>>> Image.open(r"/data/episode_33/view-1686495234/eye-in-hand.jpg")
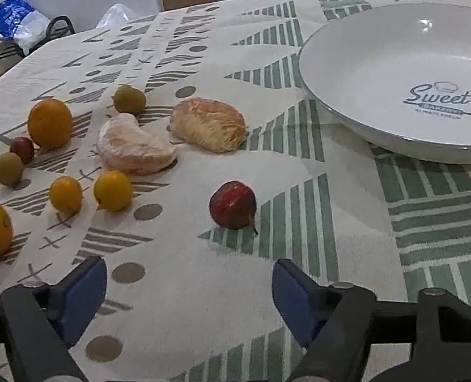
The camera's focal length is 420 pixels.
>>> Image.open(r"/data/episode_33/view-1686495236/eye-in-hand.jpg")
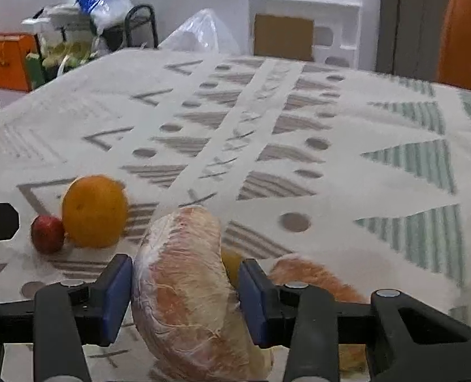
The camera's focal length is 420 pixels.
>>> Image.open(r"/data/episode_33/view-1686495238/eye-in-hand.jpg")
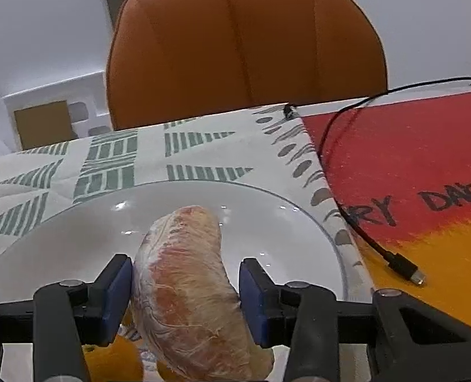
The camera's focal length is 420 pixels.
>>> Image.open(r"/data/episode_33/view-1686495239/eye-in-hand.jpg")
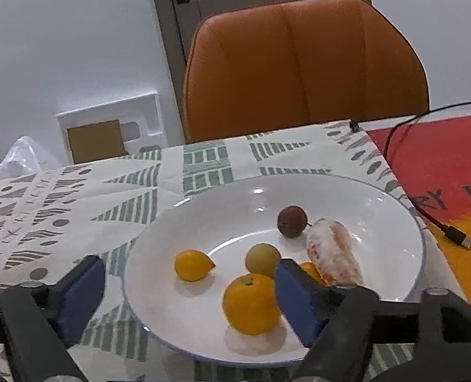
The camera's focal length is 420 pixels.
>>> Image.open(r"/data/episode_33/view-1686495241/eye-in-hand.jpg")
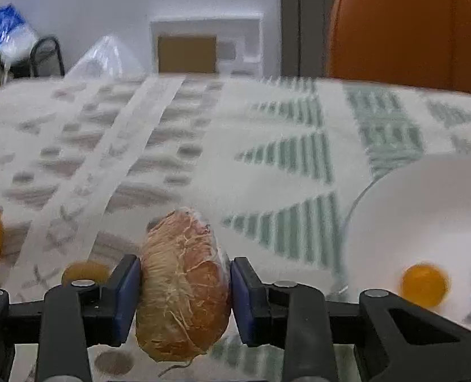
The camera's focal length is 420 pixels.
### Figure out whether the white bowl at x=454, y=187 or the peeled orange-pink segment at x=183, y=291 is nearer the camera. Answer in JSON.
{"answer": "peeled orange-pink segment"}

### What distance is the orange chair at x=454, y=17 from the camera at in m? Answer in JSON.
{"answer_m": 0.617}

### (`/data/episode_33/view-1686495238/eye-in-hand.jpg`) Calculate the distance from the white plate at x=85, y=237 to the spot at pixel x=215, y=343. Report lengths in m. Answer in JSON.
{"answer_m": 0.189}

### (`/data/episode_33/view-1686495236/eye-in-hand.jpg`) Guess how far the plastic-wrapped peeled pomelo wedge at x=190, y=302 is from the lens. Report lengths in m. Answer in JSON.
{"answer_m": 0.114}

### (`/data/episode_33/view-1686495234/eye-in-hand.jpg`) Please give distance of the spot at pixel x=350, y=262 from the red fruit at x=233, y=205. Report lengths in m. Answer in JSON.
{"answer_m": 0.067}

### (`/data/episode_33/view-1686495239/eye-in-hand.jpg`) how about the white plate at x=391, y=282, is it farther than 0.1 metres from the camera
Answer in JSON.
{"answer": true}

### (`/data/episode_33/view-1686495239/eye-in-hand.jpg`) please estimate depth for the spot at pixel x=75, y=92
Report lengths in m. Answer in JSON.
{"answer_m": 1.710}

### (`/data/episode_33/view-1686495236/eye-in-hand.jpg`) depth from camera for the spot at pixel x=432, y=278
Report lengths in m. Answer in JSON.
{"answer_m": 0.215}

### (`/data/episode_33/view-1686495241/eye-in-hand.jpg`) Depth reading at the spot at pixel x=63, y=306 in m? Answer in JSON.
{"answer_m": 0.081}

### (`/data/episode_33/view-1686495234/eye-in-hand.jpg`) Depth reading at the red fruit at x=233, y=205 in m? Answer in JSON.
{"answer_m": 0.220}

